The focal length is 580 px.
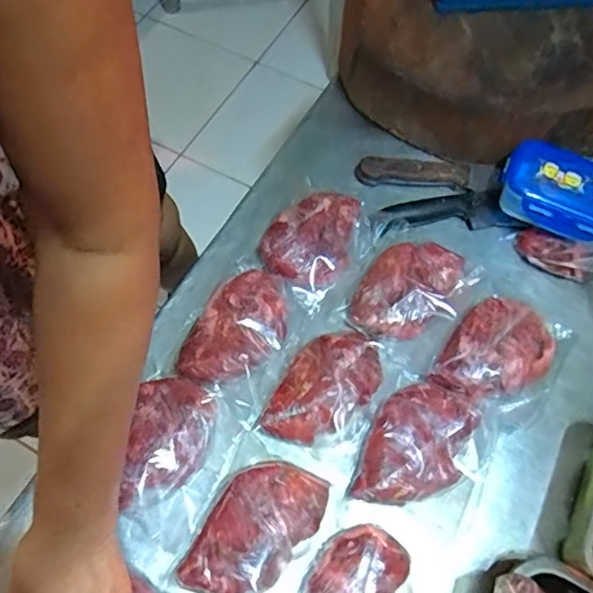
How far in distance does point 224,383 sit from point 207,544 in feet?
0.501

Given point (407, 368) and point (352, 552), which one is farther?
point (407, 368)

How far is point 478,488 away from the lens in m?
0.529

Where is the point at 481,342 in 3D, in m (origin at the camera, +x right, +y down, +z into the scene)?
(0.185, 0.046, 0.576)

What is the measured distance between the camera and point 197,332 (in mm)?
575

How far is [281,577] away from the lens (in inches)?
19.63

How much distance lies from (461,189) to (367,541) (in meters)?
0.407

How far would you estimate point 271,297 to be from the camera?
0.591 metres

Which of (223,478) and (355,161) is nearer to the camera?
(223,478)

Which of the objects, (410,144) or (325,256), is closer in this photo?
(325,256)

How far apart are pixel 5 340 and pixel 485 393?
0.444 m

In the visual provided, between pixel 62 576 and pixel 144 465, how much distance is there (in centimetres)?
11.2

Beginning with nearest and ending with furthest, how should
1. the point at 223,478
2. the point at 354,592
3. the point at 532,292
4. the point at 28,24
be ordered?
the point at 28,24, the point at 354,592, the point at 223,478, the point at 532,292

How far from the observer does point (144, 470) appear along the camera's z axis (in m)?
0.509

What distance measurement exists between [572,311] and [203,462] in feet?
1.410

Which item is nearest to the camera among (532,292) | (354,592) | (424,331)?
(354,592)

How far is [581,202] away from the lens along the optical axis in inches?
24.11

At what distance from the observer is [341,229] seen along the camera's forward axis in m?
0.629

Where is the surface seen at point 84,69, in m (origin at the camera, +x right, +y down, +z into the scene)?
(-0.098, -0.104, 0.266)

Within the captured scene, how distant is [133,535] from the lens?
1.688ft

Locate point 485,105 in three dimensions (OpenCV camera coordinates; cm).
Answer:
(20.4, -20.6, 62.3)

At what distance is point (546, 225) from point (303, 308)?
0.277 m

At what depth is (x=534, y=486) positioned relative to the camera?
21.48 inches
